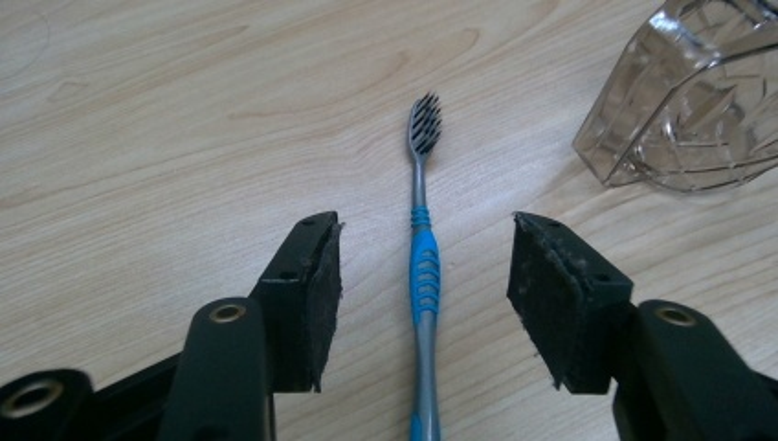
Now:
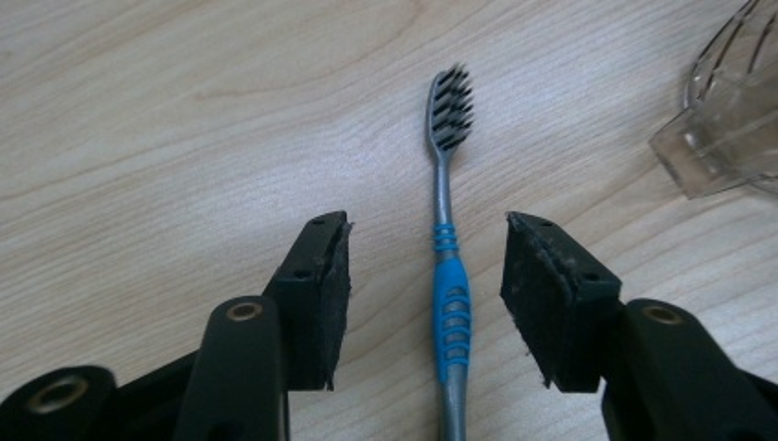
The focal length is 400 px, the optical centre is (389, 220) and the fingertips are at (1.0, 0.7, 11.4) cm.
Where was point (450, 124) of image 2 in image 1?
[425, 131]
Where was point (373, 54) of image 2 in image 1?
[368, 89]
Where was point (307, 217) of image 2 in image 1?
[300, 217]
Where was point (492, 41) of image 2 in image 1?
[459, 82]
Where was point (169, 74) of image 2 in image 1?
[210, 100]
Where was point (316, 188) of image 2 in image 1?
[317, 186]
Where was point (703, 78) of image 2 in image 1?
[612, 106]
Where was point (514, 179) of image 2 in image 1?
[475, 178]
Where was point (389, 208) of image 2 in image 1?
[376, 206]
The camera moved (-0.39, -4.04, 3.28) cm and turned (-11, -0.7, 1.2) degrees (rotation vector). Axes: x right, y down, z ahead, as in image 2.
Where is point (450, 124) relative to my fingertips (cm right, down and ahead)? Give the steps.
Match in image 1: (425, 131)
Lens distortion: small
With the camera's turn undone = (425, 131) rotated by (11, 0.7, -1.2) degrees = (430, 45)
Shift in y = 45 − 124 = -79 px
Pixels from centre = 45 − 220 = -175 px
Depth = (focal length × move down − pixels from centre × move ahead) ÷ shift = (400 × (-4.04) − (-175) × 3.28) ÷ (-79) = (-1616 − (-574)) ÷ (-79) = -1042 ÷ (-79) = 13.2 cm
Right of the camera = (x − centre x) × depth ÷ focal length = (450 − 389) × 13.2 ÷ 400 = 2.0 cm
Down from the camera = (y − centre y) × depth ÷ focal length = (124 − 220) × 13.2 ÷ 400 = -3.2 cm
Offset = (right, down, depth) − fingertips = (2.0, -3.2, 13.2) − (1.0, 0.7, 11.4) = (1.0, -3.9, 1.8) cm
Would closing now pinch that exact spot? no
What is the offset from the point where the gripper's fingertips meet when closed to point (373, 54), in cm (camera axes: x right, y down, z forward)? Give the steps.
Match in image 1: (368, 89)
Lens distortion: small
With the camera's turn undone = (368, 89) rotated by (11, 0.7, -1.2) degrees = (367, -2)
Shift in y = -2 − 54 = -56 px
Pixels from centre = -2 − 220 = -222 px
Depth = (focal length × move down − pixels from centre × move ahead) ÷ shift = (400 × (-4.04) − (-222) × 3.28) ÷ (-56) = (-1616 − (-728.16)) ÷ (-56) = -887.84 ÷ (-56) = 15.9 cm
Right of the camera = (x − centre x) × depth ÷ focal length = (373 − 389) × 15.9 ÷ 400 = -0.6 cm
Down from the camera = (y − centre y) × depth ÷ focal length = (54 − 220) × 15.9 ÷ 400 = -6.6 cm
Offset = (right, down, depth) − fingertips = (-0.6, -6.6, 15.9) − (1.0, 0.7, 11.4) = (-1.6, -7.3, 4.5) cm
Would closing now pinch that exact spot? no
